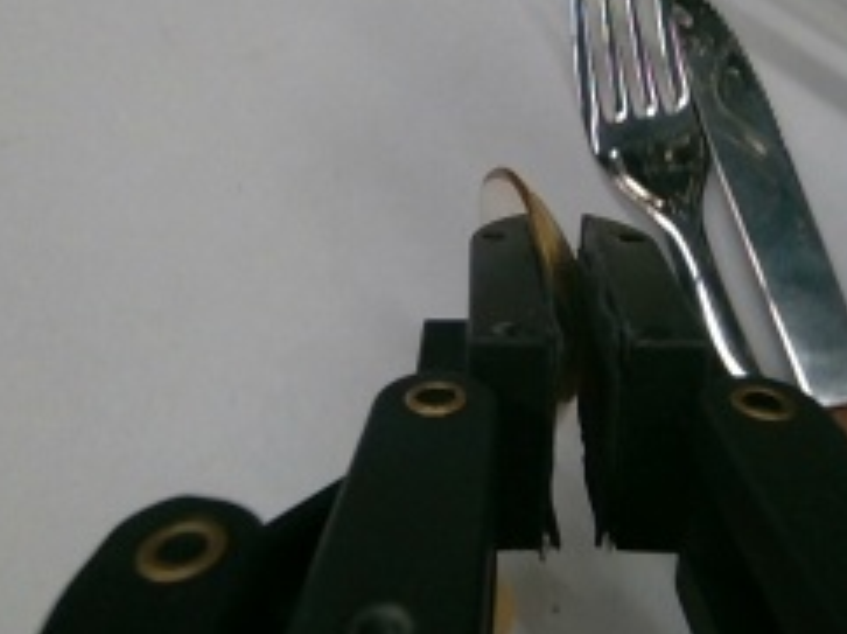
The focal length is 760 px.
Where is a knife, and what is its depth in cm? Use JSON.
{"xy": [740, 124], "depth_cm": 15.6}
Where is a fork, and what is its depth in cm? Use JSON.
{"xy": [645, 141], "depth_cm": 15.6}
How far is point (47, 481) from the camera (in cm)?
13.1
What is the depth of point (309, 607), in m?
0.047
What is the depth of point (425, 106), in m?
0.164
